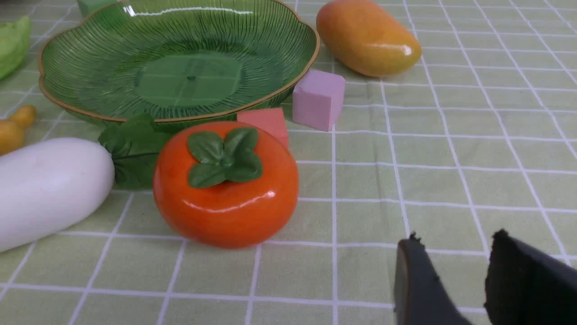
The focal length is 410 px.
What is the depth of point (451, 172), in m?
0.310
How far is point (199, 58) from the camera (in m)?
0.434
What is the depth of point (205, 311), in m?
0.229
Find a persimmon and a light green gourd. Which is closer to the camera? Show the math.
Persimmon: pixel (225, 183), depth ≈ 22.9 cm
Light green gourd: pixel (15, 30), depth ≈ 40.6 cm
Depths: 22.9 < 40.6
Closer: persimmon
